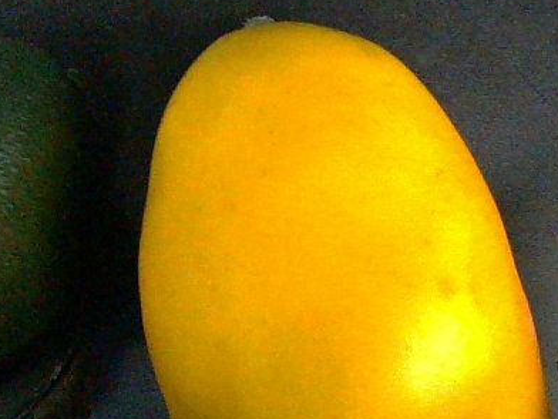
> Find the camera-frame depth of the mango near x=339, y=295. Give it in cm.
6.7 cm
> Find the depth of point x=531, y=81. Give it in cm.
12.6 cm
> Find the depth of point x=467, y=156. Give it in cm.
8.3 cm
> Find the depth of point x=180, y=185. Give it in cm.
7.7 cm
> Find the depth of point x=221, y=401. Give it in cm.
7.1 cm
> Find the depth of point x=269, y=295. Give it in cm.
6.8 cm
